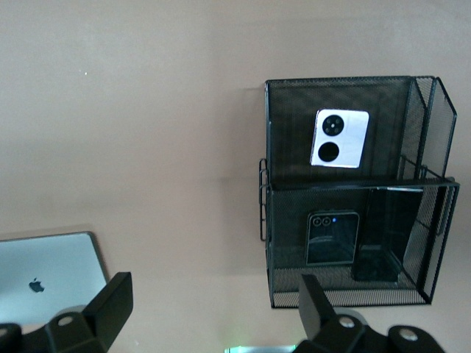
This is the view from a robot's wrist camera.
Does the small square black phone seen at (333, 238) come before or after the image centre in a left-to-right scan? after
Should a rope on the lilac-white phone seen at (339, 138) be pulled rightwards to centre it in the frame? no
